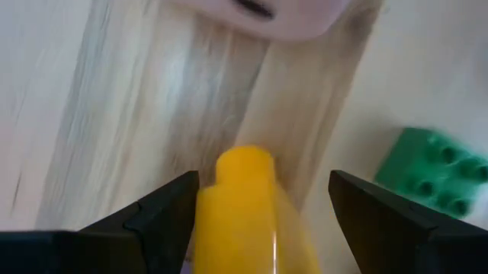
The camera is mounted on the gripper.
In the wrist camera image, what side-to-side and up-down translation aligns the tool tip with the green brick at <438, 167> in mm? -> Lining up the fingers on the green brick at <438, 167> means moving them 69 mm to the right and 10 mm up.
Tell me the horizontal and vertical moves to align the end effector with the yellow brick at <244, 217>. (Unit: mm) -> Before approaching the yellow brick at <244, 217>, the arm must first move 10 mm to the left and 2 mm down.
